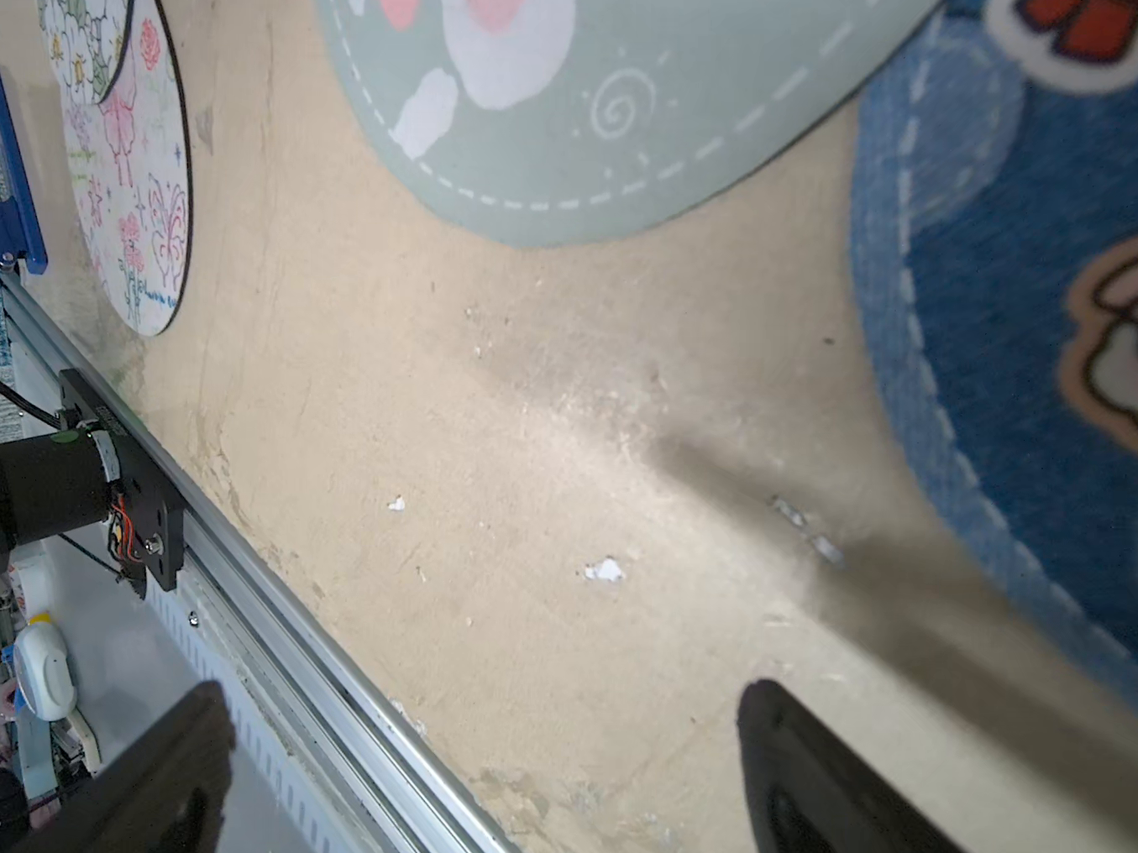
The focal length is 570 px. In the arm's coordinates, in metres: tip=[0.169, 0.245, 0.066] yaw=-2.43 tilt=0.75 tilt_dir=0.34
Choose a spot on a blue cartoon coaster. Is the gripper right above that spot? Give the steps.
Blue cartoon coaster: pixel (1075, 248)
Going straight down, the gripper lands at: (642, 586)
Error right in the image ≈ 0.062 m
Error up in the image ≈ 0.073 m
Image right, in the arm's axes = (cos(yaw), sin(yaw)) = (cos(-2.43), sin(-2.43)) = (-0.757, -0.653)
Image up, in the arm's axes = (-sin(yaw), cos(yaw)) = (0.653, -0.757)
Move = error right × image right + error up × image up = 0.062 × (-0.757, -0.653) + 0.073 × (0.653, -0.757) = (0.001, -0.096) m
Goal = tip + move = (0.169, 0.245) + (0.001, -0.096) = (0.170, 0.149) m
Length of the move = √(0.001² + (-0.096)²) = 0.096 m
Lined up (within 0.02 m)? 0.096 ≥ 0.02, so no
